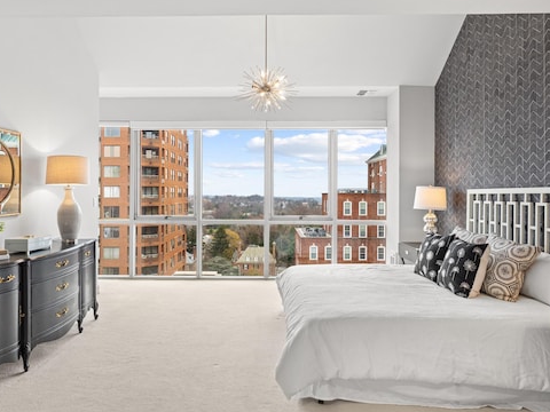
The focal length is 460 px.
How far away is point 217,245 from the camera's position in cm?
645

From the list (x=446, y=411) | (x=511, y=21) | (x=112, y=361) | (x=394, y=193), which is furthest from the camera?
(x=394, y=193)

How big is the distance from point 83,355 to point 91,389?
25.1 inches

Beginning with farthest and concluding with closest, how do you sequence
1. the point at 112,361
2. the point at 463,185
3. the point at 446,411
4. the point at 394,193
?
the point at 394,193
the point at 463,185
the point at 112,361
the point at 446,411

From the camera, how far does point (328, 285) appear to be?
3458mm

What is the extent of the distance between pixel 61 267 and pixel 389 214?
414 cm

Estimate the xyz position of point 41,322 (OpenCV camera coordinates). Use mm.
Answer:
(-1639, 816, 3212)

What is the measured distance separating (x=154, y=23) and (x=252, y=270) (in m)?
3.44

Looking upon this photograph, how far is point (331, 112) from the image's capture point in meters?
6.21

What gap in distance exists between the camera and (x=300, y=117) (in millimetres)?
6207

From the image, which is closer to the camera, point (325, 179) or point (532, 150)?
point (532, 150)

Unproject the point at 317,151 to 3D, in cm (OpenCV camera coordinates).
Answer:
(60, -76, 634)

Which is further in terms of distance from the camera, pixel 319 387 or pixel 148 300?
pixel 148 300

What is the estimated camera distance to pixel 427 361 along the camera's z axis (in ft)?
8.40

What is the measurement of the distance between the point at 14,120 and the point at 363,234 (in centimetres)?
447

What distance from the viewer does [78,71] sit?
4.73 meters

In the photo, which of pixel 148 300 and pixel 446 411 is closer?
pixel 446 411

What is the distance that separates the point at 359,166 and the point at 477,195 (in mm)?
2038

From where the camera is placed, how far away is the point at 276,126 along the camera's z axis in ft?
20.4

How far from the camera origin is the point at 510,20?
3882 millimetres

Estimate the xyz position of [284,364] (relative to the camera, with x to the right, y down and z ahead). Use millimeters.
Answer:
(53, 879, 2570)

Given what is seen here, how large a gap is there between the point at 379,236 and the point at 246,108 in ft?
8.36

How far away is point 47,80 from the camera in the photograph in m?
4.11
